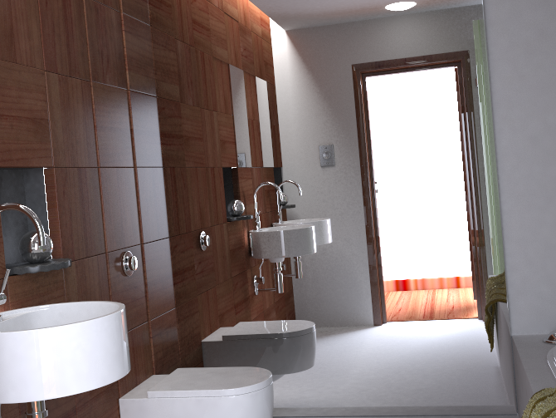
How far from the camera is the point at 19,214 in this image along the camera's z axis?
2.40 metres

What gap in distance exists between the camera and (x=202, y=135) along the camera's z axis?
326 cm

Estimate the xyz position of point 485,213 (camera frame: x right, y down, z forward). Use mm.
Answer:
(847, 17, 3008)

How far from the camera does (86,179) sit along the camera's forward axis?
262 centimetres

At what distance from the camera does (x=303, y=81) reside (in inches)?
124

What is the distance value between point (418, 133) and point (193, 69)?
103cm

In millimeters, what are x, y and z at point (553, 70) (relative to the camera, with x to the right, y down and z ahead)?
(1102, -554, 2940)

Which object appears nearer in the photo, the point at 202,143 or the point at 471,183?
the point at 471,183

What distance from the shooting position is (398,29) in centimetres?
304

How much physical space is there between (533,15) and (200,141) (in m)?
1.48

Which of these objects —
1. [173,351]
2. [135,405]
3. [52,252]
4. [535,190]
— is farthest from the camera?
[173,351]

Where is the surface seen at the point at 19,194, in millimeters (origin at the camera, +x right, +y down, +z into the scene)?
(-850, -49, 2409)

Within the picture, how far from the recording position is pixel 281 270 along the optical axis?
10.5 ft

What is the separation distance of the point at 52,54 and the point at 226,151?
986 millimetres

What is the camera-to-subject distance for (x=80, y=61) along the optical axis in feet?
8.67

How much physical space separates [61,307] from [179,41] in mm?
1558

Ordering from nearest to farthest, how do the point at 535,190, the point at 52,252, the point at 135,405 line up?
1. the point at 52,252
2. the point at 135,405
3. the point at 535,190

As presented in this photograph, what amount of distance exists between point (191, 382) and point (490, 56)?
1.76 m

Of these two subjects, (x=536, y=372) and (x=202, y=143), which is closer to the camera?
(x=536, y=372)

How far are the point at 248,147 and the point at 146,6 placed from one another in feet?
2.56

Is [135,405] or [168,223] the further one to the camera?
[168,223]

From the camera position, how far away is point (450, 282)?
3.06 metres

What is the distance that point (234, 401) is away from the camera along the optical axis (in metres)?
2.65
